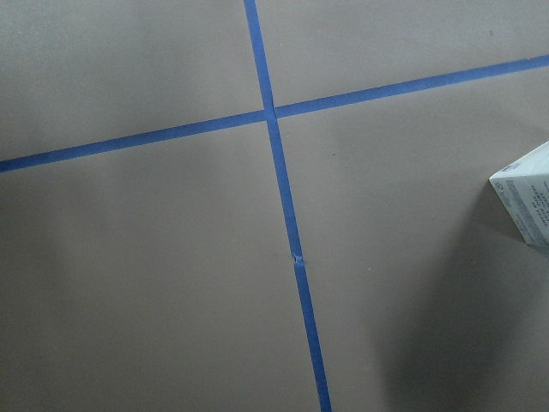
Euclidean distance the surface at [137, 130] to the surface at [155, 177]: 0.045m
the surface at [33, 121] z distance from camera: 0.360m
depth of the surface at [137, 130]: 0.358m
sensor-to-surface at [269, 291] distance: 0.362m
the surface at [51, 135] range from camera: 0.360m
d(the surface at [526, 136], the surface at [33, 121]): 0.440m
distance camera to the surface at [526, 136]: 0.351m
